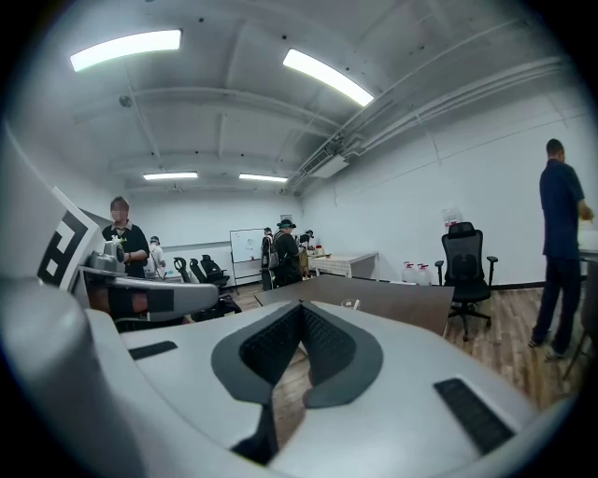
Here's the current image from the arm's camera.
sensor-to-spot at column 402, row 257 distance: 259 centimeters.
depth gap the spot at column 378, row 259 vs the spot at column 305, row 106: 91 centimeters.
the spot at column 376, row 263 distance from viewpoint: 314 centimeters.
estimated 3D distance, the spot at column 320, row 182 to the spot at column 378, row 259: 312 centimeters.
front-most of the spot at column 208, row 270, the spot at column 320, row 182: The spot at column 208, row 270.
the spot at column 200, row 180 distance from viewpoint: 374 centimeters.
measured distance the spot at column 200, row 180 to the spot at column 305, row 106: 368 centimeters.
